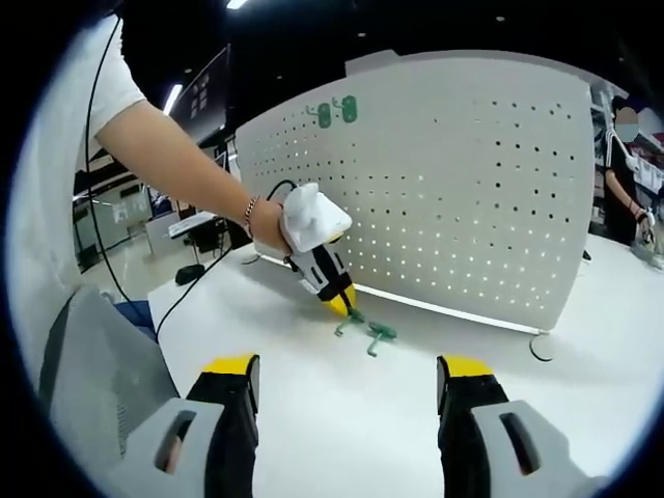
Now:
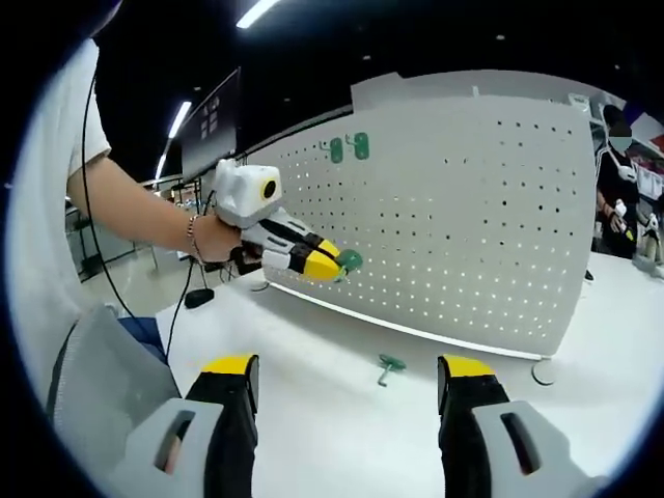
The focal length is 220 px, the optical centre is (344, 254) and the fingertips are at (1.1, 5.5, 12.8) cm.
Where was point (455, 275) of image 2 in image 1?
[448, 239]
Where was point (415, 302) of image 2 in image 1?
[406, 268]
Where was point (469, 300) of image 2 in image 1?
[463, 266]
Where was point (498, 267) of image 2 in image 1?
[493, 232]
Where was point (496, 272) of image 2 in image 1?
[491, 237]
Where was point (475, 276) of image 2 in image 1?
[469, 240]
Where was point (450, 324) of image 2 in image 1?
[443, 292]
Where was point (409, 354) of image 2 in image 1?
[400, 322]
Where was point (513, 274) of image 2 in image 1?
[508, 240]
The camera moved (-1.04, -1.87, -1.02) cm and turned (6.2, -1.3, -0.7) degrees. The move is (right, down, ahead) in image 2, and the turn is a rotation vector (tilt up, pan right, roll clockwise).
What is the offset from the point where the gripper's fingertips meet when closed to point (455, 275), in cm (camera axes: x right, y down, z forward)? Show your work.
Same point in image 1: (448, 239)
Lens distortion: too large to triangulate
Depth ≈ 28.5 cm
Right of the camera ≈ 16.0 cm
Down from the camera ≈ 3.0 cm
Offset = (right, down, depth) - fingertips = (16.0, 3.0, 28.5) - (1.1, 5.5, 12.8) = (14.9, -2.5, 15.7) cm
Between the fingers? no
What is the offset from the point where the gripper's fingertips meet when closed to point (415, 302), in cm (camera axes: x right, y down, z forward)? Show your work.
Same point in image 1: (406, 268)
Lens distortion: small
With the camera's turn undone = (406, 268) rotated by (-6.2, 1.3, 0.7) degrees = (412, 293)
Disparity in y = 293 - 302 = -9 px, too small to triangulate
Depth ≈ 33.9 cm
Right of the camera ≈ 11.6 cm
Down from the camera ≈ 7.8 cm
Offset = (right, down, depth) - fingertips = (11.6, 7.8, 33.9) - (1.1, 5.5, 12.8) = (10.5, 2.3, 21.1) cm
Between the fingers? no
